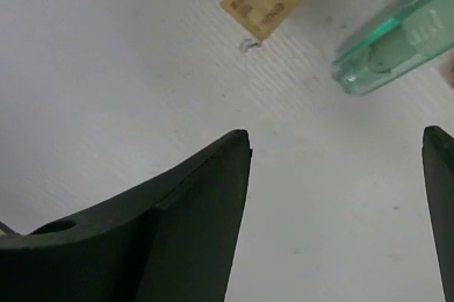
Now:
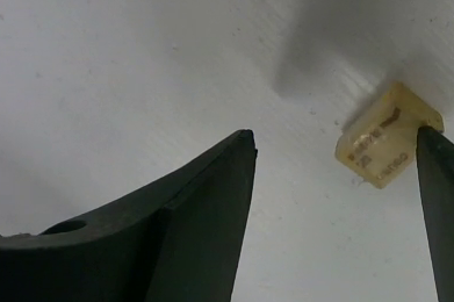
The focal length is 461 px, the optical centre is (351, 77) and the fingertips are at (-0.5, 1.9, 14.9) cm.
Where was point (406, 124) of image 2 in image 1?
out of view
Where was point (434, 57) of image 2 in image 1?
out of view
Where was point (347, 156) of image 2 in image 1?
[230, 4]
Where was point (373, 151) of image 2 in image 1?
[253, 0]
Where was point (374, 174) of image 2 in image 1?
[254, 24]
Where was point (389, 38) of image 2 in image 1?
out of view
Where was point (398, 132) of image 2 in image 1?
out of view
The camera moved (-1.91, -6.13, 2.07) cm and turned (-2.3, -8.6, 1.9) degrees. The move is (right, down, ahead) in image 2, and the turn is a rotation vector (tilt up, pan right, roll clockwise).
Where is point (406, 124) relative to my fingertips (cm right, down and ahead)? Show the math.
In image 1: out of view, so can't triangulate
Depth ~ 15.1 cm
Right of the camera = (x - centre x) * depth / focal length = (406 - 351) * 15.1 / 461 = 1.8 cm
Down from the camera = (y - centre y) * depth / focal length = (124 - 77) * 15.1 / 461 = 1.5 cm
Offset = (right, down, depth) - fingertips = (1.8, 1.5, 15.1) - (-0.5, 1.9, 14.9) = (2.3, -0.4, 0.2) cm
If I closed now, would that point be between the fingertips? maybe
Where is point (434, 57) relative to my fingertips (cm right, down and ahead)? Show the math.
In image 1: out of view, so can't triangulate
Depth ~ 15.1 cm
Right of the camera = (x - centre x) * depth / focal length = (434 - 351) * 15.1 / 461 = 2.7 cm
Down from the camera = (y - centre y) * depth / focal length = (57 - 77) * 15.1 / 461 = -0.7 cm
Offset = (right, down, depth) - fingertips = (2.7, -0.7, 15.1) - (-0.5, 1.9, 14.9) = (3.2, -2.6, 0.2) cm
If I closed now, would that point be between the fingertips? no
